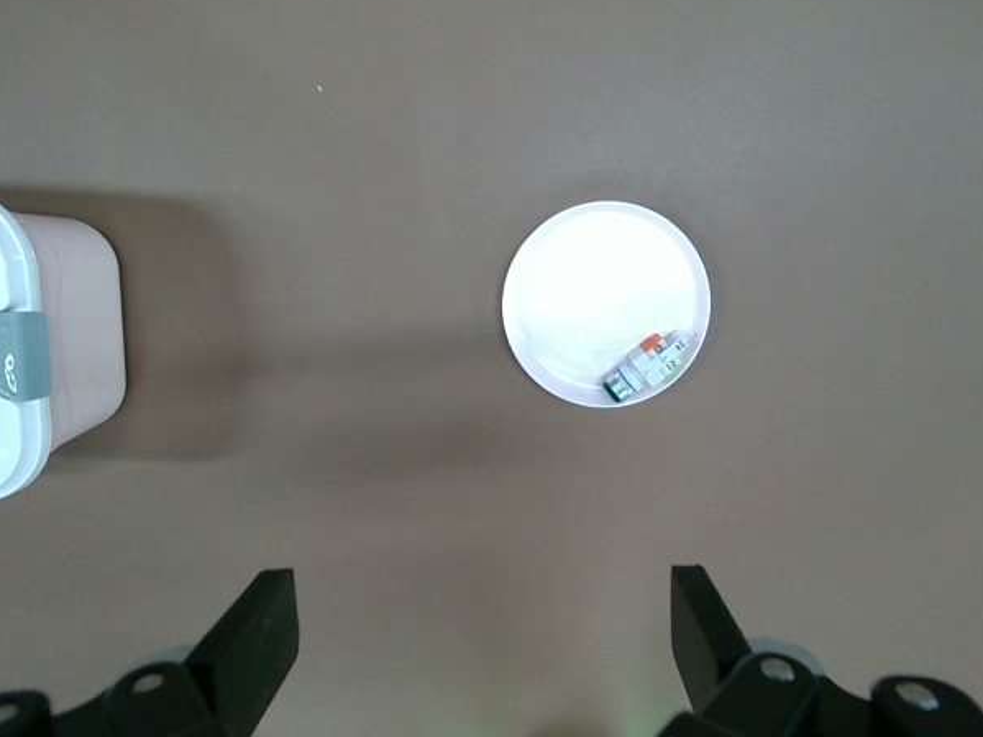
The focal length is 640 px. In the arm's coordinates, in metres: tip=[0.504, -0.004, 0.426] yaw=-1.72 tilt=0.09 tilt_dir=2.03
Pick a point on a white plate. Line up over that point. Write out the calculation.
White plate: pixel (573, 276)
Spot straight below the gripper: (542, 333)
Offset right in the picture ≈ 0.029 m
Offset up in the picture ≈ 0.052 m
Picture right, in the arm's axes = (cos(yaw), sin(yaw)) = (cos(-1.72), sin(-1.72)) = (-0.149, -0.989)
Picture up, in the arm's axes = (-sin(yaw), cos(yaw)) = (0.989, -0.149)
Move = offset right × picture right + offset up × picture up = 0.029 × (-0.149, -0.989) + 0.052 × (0.989, -0.149) = (0.047, -0.036) m
Goal = tip + move = (0.504, -0.004) + (0.047, -0.036) = (0.551, -0.040) m
Length of the move = √(0.047² + (-0.036)²) = 0.059 m
Lined up to begin with (within 0.02 m)? 0.059 ≥ 0.02, so no
